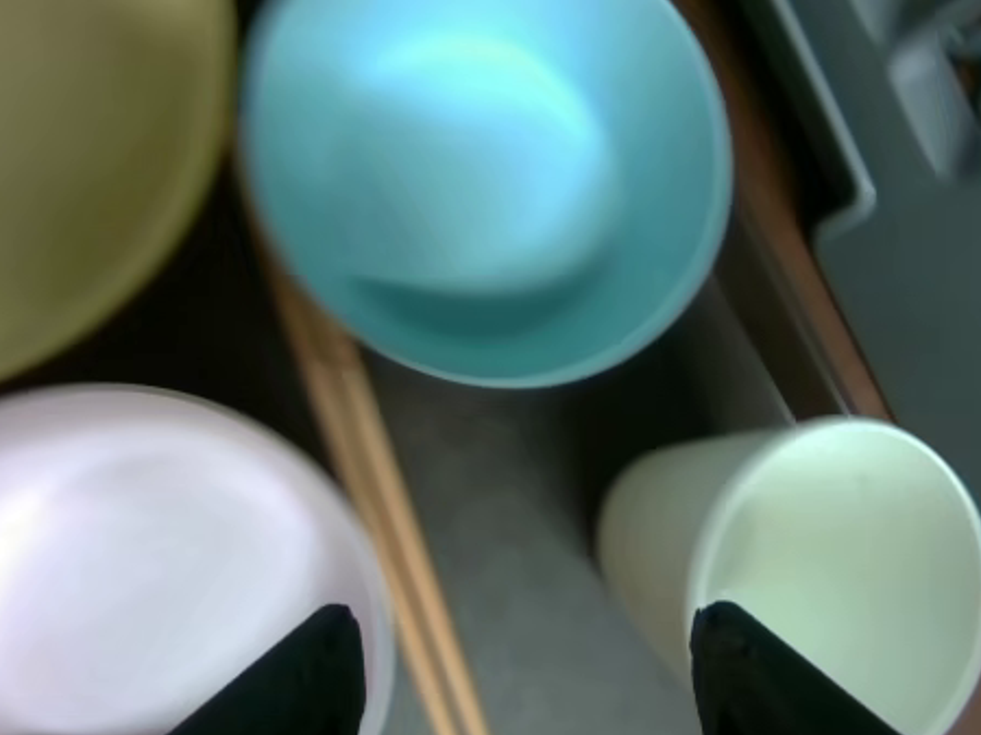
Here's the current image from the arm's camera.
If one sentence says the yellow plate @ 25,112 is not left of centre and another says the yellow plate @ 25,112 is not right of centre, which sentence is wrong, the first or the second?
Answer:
the first
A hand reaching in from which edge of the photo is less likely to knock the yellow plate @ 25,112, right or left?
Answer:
right
